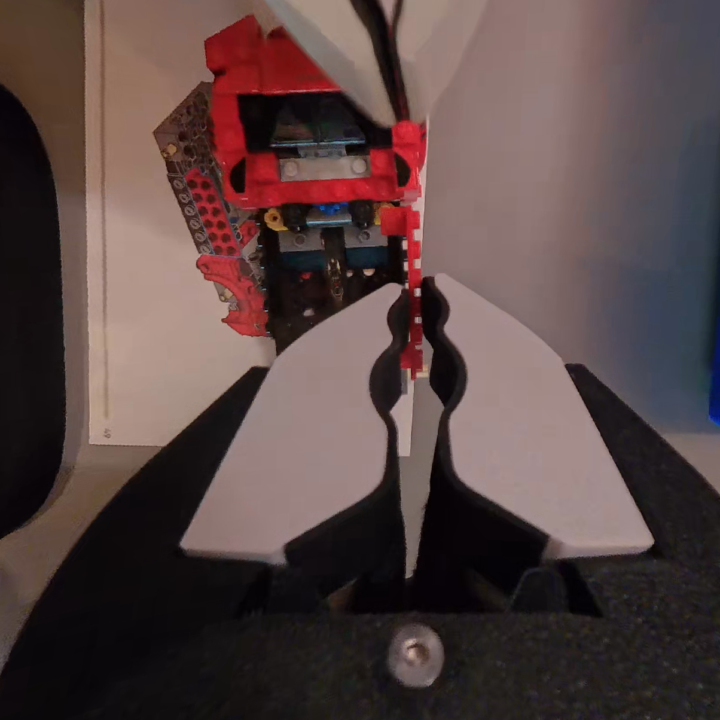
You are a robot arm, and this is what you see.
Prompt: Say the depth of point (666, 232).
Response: 18.1 centimetres

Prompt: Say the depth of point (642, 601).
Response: 5.6 centimetres

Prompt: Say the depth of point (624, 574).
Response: 5.9 centimetres

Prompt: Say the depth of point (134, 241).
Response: 19.6 centimetres

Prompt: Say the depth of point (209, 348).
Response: 20.3 centimetres

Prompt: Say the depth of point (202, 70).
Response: 18.1 centimetres

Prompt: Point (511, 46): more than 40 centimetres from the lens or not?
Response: no

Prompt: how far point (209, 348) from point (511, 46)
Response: 16.9 centimetres

